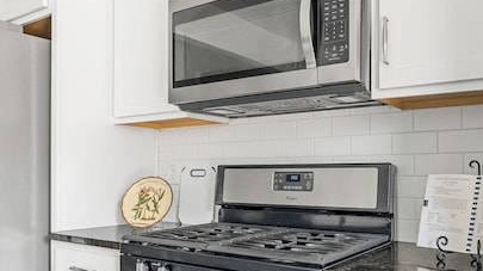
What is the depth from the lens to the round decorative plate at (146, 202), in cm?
236.7
